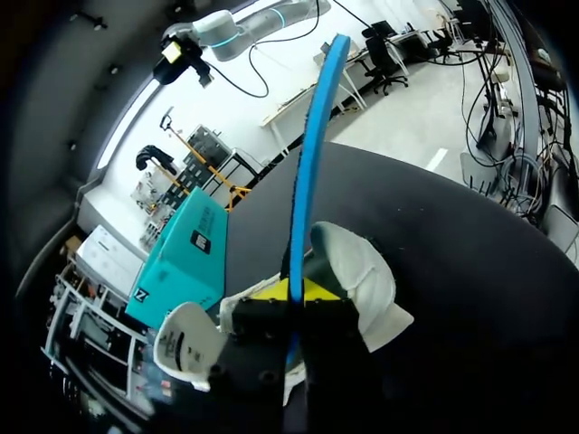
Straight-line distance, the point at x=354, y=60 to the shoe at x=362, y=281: 3.27 meters.
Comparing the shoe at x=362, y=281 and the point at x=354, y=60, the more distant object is the point at x=354, y=60.
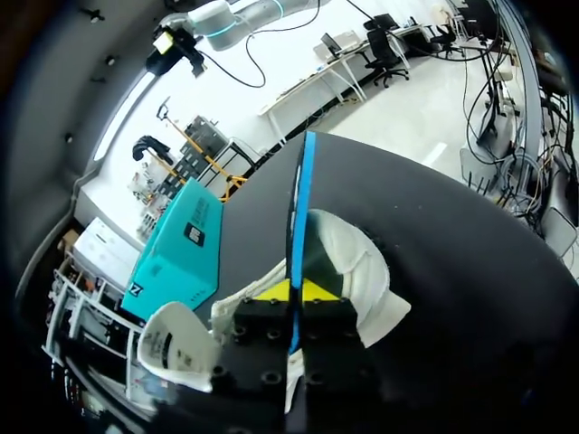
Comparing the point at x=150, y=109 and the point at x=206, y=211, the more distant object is the point at x=150, y=109.
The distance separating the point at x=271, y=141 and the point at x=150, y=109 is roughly 2.15 meters.
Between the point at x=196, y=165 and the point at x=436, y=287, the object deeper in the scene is the point at x=196, y=165.
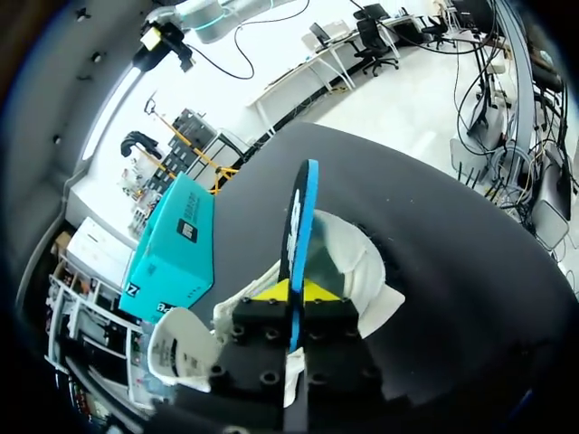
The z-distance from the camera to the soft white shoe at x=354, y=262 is 0.11 meters.
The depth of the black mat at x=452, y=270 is 0.13 meters.
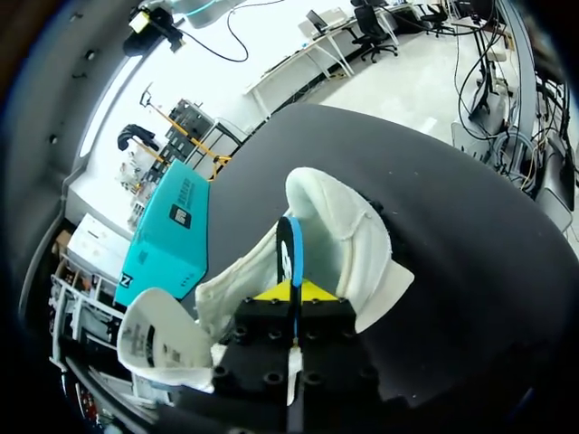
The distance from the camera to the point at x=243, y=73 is 2.21 meters.
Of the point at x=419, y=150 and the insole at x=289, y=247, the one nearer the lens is the insole at x=289, y=247.
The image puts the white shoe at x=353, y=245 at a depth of 0.10 meters.
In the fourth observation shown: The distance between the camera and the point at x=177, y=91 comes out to 1.97 meters.
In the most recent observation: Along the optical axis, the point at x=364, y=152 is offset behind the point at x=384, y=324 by 0.12 meters.
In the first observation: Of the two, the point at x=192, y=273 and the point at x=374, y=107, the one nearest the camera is the point at x=192, y=273.
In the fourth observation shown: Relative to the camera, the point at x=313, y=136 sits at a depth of 0.34 meters.
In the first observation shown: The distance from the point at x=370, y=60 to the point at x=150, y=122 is 3.80 meters.
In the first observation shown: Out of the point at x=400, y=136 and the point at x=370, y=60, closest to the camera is the point at x=400, y=136.
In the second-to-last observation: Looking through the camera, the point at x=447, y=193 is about 0.17 meters away.
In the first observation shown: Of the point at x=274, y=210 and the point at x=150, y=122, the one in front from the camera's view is the point at x=274, y=210.
